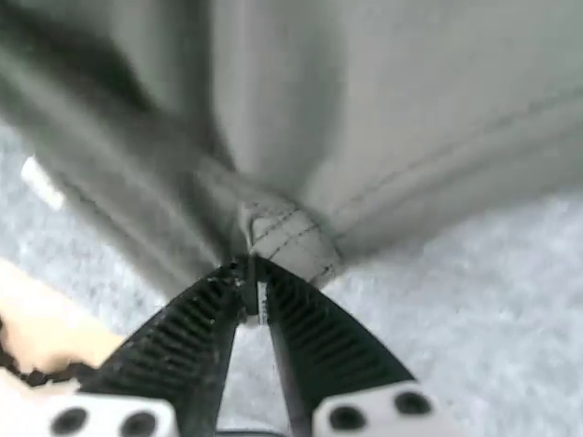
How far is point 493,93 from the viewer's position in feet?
0.36

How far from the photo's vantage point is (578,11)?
0.10m

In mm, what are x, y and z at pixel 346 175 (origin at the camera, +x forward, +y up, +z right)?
(129, 13, 17)

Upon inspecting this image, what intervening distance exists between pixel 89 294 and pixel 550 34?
170mm

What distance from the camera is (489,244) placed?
5.21 inches

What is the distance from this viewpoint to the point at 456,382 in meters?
0.16

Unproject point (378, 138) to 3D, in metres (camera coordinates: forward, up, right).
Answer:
(0.122, 0.023, 0.025)

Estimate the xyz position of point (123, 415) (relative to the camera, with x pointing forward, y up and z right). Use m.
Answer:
(0.073, -0.033, -0.029)

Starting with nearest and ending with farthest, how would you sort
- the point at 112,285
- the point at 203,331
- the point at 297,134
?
the point at 203,331
the point at 297,134
the point at 112,285

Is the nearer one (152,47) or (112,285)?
(152,47)

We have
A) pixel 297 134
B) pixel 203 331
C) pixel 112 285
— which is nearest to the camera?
pixel 203 331

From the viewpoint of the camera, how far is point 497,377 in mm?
162

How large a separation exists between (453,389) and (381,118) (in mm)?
110

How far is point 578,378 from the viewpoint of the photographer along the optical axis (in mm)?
156

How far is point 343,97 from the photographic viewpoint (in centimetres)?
11.7

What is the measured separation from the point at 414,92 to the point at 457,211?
0.128 ft

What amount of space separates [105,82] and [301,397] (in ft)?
0.34

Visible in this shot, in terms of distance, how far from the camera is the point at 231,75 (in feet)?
0.39

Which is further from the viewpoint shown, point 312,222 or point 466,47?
point 312,222

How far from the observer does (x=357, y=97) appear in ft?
0.38

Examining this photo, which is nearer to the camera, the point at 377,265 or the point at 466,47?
the point at 466,47

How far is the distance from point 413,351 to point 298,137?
8.8 cm

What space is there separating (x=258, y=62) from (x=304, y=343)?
7.3cm
